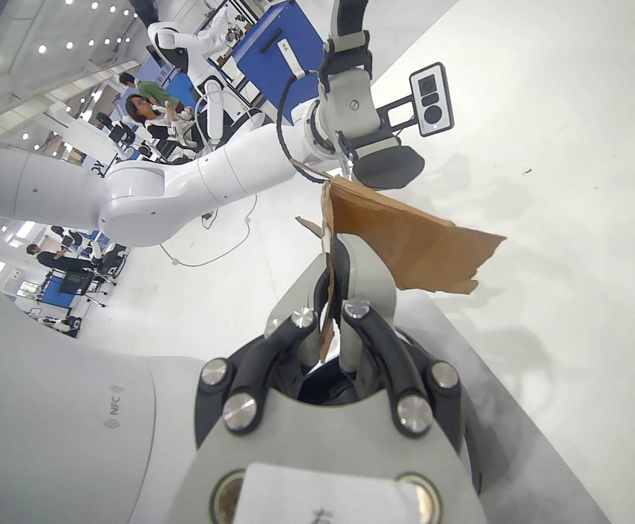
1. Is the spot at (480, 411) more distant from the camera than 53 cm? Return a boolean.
False
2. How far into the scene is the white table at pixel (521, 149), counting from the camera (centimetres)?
32.8 cm.
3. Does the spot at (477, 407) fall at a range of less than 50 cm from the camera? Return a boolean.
True
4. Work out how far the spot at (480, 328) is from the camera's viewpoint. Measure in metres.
0.274 m.
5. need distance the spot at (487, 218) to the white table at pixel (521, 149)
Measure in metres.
0.117 m.
